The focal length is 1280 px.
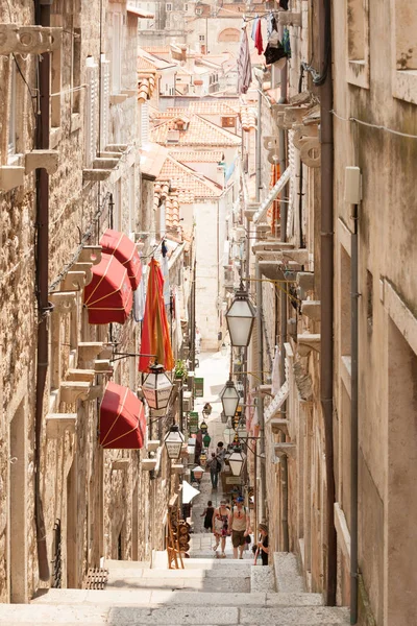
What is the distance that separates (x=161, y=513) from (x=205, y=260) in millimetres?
35477

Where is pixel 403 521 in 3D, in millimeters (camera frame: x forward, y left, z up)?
(6863, -1052, -1119)

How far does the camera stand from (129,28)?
2439cm

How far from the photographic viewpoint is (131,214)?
966 inches

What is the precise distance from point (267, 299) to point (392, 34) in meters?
20.7

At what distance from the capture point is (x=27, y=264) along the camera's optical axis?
10648mm

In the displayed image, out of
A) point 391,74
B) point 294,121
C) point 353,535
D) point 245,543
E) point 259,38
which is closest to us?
point 391,74

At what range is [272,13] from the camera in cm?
1786

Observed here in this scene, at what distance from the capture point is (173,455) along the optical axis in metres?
25.0

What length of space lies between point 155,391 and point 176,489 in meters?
17.9

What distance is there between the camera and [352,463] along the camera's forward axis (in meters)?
8.44

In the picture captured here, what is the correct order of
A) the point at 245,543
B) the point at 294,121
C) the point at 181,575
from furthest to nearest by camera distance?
1. the point at 245,543
2. the point at 181,575
3. the point at 294,121

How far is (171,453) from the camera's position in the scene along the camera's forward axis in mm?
25031

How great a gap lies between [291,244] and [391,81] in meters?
10.4

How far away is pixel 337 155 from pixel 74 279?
4.05 meters

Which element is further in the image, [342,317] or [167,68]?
[167,68]

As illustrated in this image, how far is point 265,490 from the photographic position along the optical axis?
26078 millimetres

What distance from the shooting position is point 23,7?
10.3 m

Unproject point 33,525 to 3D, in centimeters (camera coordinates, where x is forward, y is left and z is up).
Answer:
(1090, 149, -181)

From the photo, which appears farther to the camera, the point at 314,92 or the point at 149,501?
the point at 149,501

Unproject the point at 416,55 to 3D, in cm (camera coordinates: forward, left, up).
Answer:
(620, -101, 125)

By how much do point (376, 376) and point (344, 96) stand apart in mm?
2795

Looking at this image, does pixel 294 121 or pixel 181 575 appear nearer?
pixel 294 121
